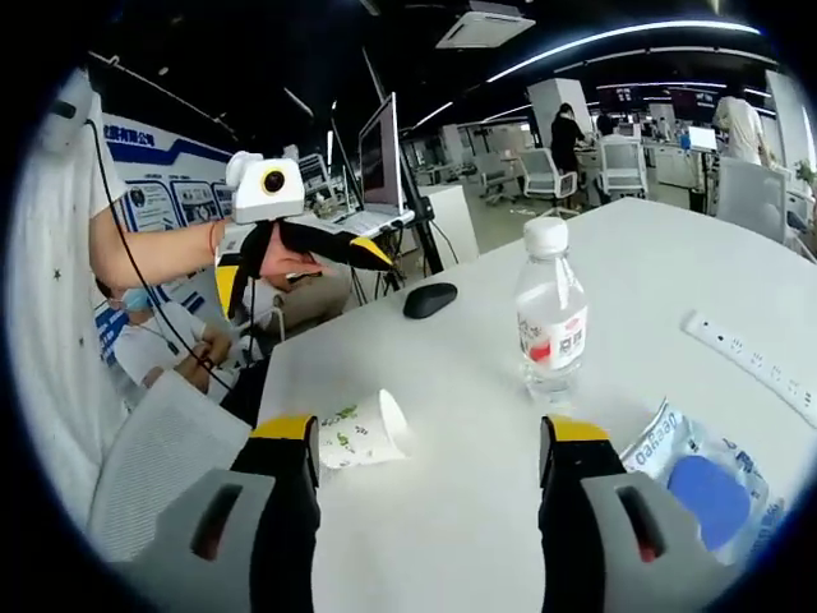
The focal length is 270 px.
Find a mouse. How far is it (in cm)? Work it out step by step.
Location: (424, 300)
Edge pixels: (403, 312), (454, 286)
Size in the image = √((454 − 403)² + (312 − 286)²) = 57 px
True size ≈ 10.0 cm
Distance = focal length × true size ÷ size in the image = 270 × 10.0 ÷ 57 = 47.4 cm
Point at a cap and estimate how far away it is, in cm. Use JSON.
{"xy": [545, 233], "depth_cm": 15.9}
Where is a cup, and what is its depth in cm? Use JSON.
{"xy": [367, 433], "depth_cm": 20.4}
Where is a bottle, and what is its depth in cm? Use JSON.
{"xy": [552, 303], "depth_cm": 17.5}
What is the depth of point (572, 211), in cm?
277.4
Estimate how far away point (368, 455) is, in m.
0.201
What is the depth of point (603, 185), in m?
2.131
